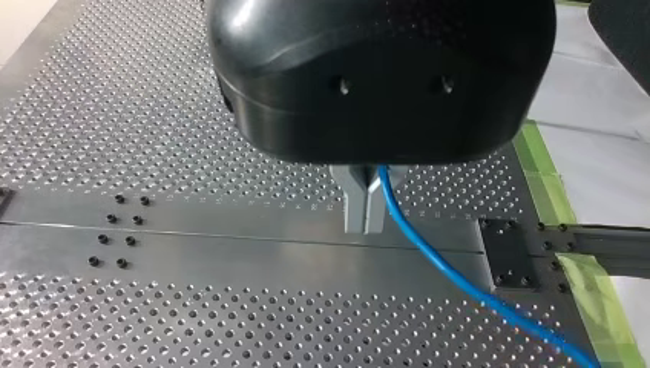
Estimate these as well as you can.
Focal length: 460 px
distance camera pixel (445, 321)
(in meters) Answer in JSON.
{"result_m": 0.500}
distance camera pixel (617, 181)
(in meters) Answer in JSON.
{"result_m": 0.673}
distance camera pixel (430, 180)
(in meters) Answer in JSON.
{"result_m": 0.638}
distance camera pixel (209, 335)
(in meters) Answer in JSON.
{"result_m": 0.474}
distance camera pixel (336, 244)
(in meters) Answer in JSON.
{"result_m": 0.555}
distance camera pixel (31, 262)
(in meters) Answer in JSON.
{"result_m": 0.506}
